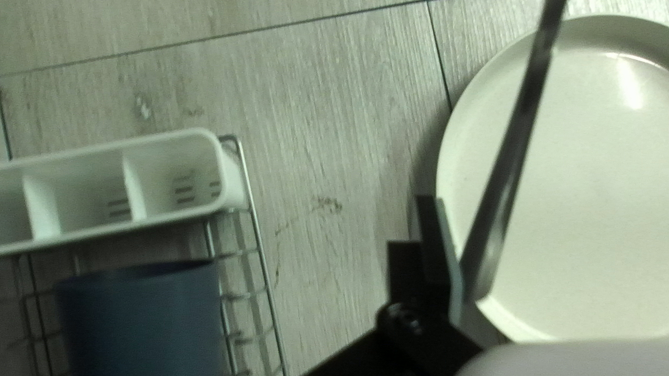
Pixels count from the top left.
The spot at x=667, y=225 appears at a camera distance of 389mm.
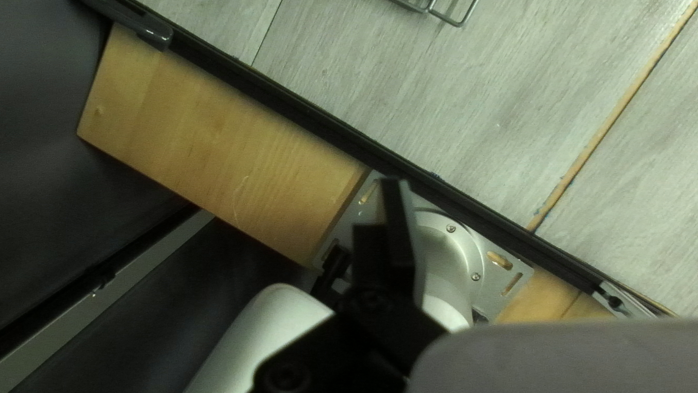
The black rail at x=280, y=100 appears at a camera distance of 515mm.
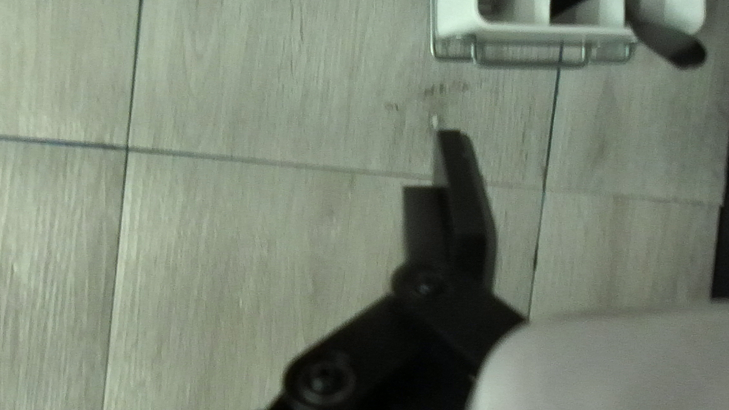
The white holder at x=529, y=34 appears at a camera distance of 419mm.
